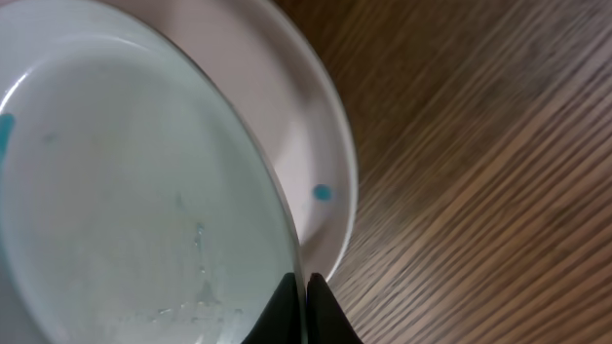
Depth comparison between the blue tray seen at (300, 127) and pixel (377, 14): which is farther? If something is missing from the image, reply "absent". absent
Is pixel (528, 302) or pixel (416, 103) the nearer one? pixel (416, 103)
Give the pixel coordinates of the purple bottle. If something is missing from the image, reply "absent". absent
Give a pixel on the plate beneath, and its distance along the optical axis in m. If something is missing from the image, reply "absent". (316, 143), 0.13 m
